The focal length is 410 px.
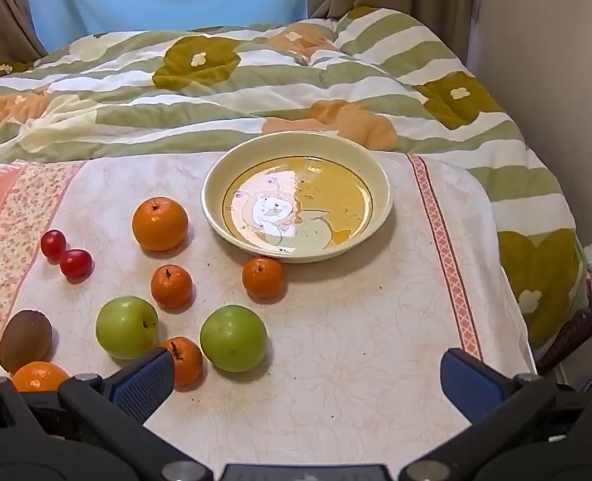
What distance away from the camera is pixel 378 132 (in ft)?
2.716

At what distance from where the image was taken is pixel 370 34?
112.2 centimetres

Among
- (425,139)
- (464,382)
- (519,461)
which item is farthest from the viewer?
(425,139)

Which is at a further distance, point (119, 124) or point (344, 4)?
point (344, 4)

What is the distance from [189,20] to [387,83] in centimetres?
93.7

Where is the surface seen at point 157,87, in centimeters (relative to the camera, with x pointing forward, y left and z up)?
(100.5, 36.5, 40.4)

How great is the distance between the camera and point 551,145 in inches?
38.83

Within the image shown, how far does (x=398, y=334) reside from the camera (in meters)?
0.343

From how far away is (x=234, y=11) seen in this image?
142.9 cm

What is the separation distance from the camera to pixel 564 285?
0.635m

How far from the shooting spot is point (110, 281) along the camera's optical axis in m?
0.386

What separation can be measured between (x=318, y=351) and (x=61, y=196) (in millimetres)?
382

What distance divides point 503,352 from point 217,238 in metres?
0.295

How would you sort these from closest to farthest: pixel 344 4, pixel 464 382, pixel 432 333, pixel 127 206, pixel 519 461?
pixel 519 461 < pixel 464 382 < pixel 432 333 < pixel 127 206 < pixel 344 4

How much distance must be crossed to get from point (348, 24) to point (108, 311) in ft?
3.975

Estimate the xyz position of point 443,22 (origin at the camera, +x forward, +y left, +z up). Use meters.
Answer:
(1.344, -0.549, 0.828)

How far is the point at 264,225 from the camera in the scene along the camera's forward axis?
0.425 meters

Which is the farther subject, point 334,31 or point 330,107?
point 334,31

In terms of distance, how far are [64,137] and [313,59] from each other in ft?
2.279

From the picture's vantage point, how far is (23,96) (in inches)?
39.34

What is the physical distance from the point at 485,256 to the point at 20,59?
5.843 feet

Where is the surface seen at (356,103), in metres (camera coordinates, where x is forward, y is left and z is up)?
(0.901, -0.135, 0.309)

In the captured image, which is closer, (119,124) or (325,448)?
(325,448)
